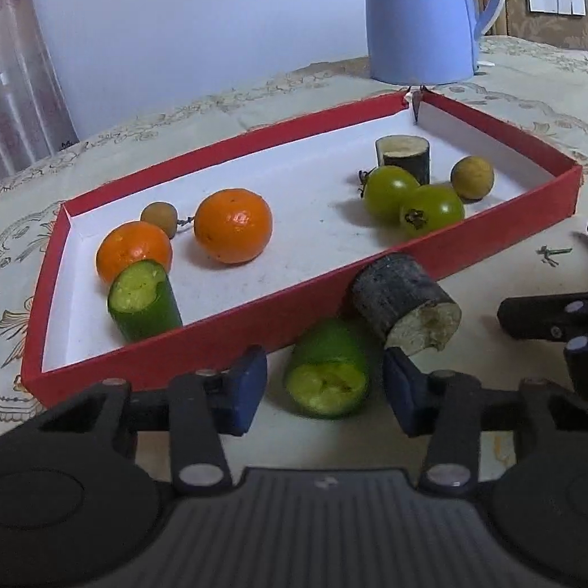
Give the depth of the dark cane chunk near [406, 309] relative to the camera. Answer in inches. 5.9
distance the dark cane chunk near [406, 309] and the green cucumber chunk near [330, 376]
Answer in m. 0.037
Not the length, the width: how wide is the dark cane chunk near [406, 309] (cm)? 3.2
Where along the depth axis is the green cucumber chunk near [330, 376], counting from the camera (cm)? 13.8
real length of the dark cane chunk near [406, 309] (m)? 0.048
